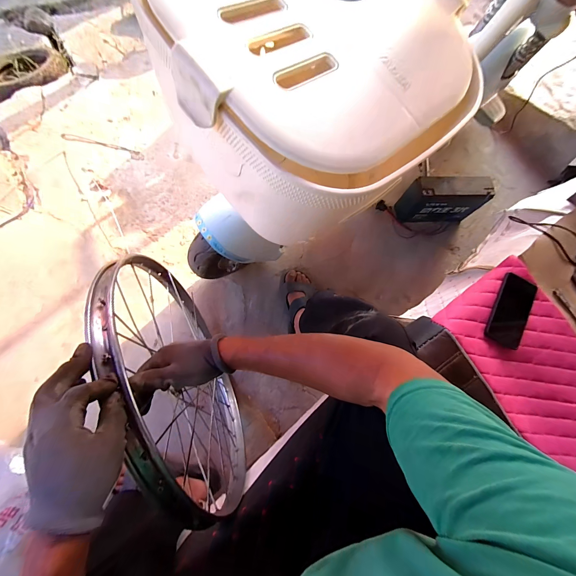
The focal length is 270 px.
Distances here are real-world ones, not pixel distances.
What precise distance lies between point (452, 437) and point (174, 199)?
39.98 inches

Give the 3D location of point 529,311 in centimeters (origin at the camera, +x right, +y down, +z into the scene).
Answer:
(52.4, 5.1, 59.5)

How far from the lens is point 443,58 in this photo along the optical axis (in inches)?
11.43

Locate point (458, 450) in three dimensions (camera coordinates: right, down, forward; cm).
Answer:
(12.7, 12.1, 20.5)

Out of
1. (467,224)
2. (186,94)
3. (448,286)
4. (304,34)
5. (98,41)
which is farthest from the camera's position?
(98,41)

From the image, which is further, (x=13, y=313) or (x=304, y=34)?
(x=13, y=313)

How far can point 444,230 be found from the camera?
1011 millimetres

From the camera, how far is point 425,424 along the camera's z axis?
0.772ft

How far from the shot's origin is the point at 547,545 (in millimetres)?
135

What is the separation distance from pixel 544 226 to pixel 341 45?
72.1 centimetres

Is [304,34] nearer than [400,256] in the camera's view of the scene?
Yes

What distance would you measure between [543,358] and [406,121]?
644 millimetres

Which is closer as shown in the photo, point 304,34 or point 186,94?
point 186,94

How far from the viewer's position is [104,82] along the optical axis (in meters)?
1.133

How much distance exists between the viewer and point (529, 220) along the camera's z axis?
0.746 metres

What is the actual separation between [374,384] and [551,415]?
0.559 meters

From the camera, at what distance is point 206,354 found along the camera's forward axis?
1.277 feet

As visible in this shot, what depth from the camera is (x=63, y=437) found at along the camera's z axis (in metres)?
0.251

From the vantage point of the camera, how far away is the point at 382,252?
38.48 inches

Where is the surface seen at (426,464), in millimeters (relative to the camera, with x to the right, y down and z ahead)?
(110, 140, 217)

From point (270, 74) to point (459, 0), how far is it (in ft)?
0.856

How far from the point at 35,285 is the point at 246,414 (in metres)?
0.766

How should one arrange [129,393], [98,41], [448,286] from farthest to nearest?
[98,41] → [448,286] → [129,393]
